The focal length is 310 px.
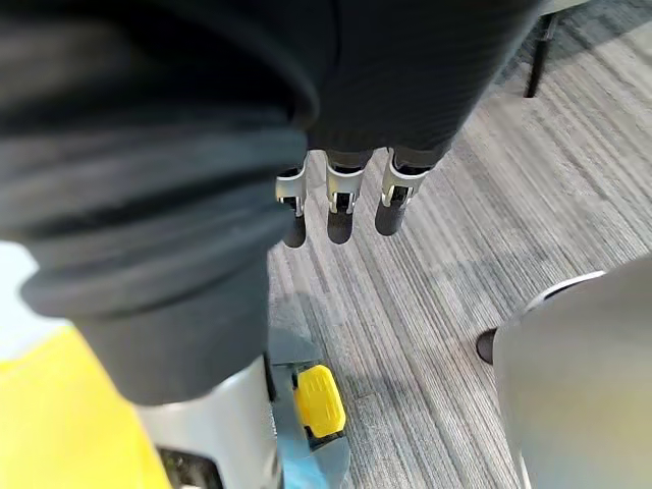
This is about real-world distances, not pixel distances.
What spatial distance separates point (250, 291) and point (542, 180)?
650 mm

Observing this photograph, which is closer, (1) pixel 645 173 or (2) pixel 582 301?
(2) pixel 582 301

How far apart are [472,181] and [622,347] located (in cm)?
56.0

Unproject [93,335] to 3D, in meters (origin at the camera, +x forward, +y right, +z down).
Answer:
(0.051, -0.037, 0.013)

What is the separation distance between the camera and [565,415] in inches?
4.59

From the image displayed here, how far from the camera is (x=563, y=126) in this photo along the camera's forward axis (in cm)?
55.1

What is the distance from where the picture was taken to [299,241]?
6.40 inches

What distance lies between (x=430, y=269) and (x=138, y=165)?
1.951 ft

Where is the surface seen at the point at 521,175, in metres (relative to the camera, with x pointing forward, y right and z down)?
(0.562, 0.371, -0.150)

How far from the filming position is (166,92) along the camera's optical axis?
0.042 metres

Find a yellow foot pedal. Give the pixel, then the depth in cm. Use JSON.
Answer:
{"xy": [318, 398], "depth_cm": 56.6}

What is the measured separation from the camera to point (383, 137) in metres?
0.080

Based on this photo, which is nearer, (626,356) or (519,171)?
(626,356)

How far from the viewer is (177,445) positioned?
5.9 centimetres

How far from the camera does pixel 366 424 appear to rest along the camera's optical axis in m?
0.566

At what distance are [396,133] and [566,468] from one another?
13.7 centimetres

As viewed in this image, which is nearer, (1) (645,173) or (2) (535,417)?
(2) (535,417)

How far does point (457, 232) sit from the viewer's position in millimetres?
583
